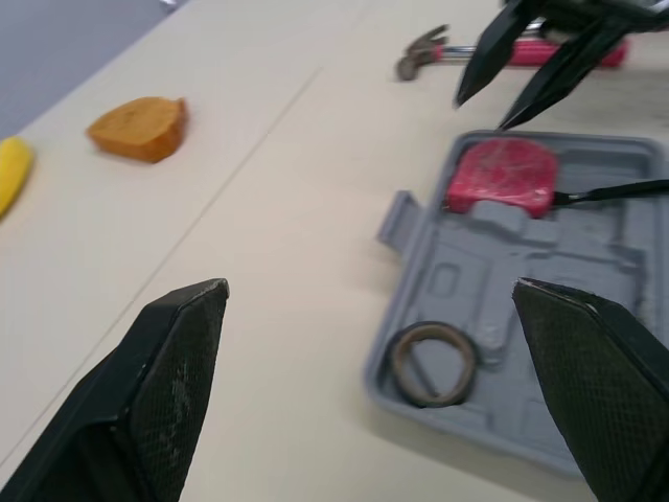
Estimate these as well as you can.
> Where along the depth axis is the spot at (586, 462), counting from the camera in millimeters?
74 mm.
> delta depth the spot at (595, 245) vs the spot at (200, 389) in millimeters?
139 mm.
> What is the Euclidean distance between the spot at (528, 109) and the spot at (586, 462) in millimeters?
205 mm.
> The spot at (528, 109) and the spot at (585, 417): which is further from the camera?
The spot at (528, 109).
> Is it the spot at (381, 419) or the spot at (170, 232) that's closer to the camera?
The spot at (381, 419).
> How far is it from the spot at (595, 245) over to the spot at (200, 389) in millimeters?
218 mm.
